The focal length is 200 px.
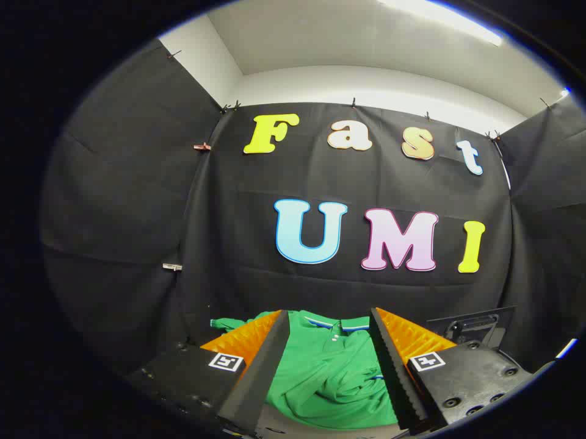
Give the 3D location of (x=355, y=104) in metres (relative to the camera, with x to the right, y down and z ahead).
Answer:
(0.352, -0.852, 1.033)

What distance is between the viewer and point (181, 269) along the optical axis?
95.4 cm

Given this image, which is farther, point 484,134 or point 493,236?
point 484,134

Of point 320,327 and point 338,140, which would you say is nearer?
point 320,327

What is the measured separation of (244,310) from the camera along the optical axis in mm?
907

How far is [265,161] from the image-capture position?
1040 millimetres

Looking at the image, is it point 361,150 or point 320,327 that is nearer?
point 320,327

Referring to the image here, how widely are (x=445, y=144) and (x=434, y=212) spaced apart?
0.538m

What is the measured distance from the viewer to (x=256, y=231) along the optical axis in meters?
0.970

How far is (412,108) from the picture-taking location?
0.963m

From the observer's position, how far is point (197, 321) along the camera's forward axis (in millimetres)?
903

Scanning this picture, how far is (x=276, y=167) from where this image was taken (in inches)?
40.14

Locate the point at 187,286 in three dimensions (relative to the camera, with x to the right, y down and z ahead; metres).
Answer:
(-0.607, 0.407, 0.941)

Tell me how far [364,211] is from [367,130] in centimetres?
55.9

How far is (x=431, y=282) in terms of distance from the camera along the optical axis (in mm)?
749

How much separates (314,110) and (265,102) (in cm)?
38.4

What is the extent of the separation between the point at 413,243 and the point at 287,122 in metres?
1.036
